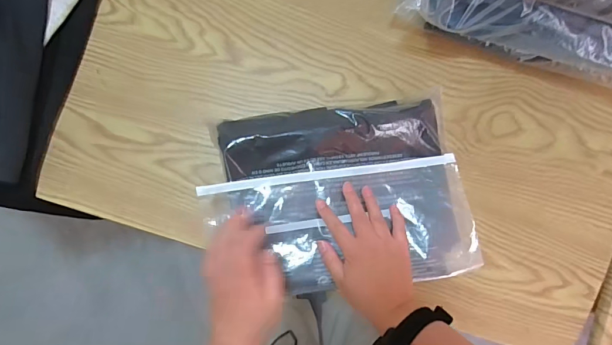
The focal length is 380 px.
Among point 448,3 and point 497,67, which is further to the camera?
point 497,67

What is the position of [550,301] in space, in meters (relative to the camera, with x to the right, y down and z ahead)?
(0.328, 0.174, 0.509)

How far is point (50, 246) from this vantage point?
48.57 inches

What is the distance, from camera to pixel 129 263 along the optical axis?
4.320 feet

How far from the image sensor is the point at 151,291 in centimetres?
133.7

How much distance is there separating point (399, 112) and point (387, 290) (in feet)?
0.705

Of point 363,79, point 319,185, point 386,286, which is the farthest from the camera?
point 363,79

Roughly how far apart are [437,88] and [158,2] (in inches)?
15.90

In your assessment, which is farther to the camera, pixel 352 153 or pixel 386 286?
pixel 352 153

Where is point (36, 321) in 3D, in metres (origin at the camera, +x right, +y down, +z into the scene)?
(-0.890, 0.490, 1.250)

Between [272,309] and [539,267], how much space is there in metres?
0.372

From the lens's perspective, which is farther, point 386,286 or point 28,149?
point 28,149

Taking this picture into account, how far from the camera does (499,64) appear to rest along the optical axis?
0.530 meters

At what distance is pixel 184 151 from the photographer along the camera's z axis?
0.518m

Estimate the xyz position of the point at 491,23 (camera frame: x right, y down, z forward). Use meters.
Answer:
(0.218, -0.175, 0.446)

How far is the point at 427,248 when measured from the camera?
46.8 cm

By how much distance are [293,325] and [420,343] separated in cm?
66.8

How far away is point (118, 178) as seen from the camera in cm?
52.1

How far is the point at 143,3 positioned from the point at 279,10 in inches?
7.52

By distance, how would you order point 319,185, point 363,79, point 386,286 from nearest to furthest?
point 386,286, point 319,185, point 363,79

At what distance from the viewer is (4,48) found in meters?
0.478

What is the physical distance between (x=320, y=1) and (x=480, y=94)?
25.8cm

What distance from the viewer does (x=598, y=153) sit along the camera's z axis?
0.520 meters
